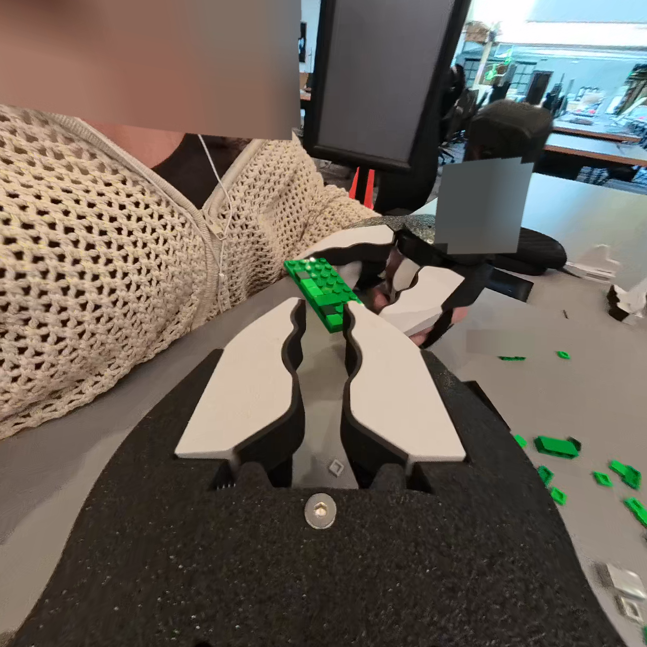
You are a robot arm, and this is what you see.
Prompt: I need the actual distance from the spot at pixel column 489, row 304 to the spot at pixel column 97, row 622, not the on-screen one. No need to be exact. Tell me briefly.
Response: Around 0.40 m.

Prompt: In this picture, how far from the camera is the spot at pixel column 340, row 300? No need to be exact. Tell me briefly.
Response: It's roughly 0.16 m from the lens.

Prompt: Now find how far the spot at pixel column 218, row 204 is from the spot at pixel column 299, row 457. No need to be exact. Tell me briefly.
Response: 0.22 m

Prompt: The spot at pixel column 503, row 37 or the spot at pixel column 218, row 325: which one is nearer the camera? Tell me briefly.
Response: Pretty sure it's the spot at pixel column 218, row 325.

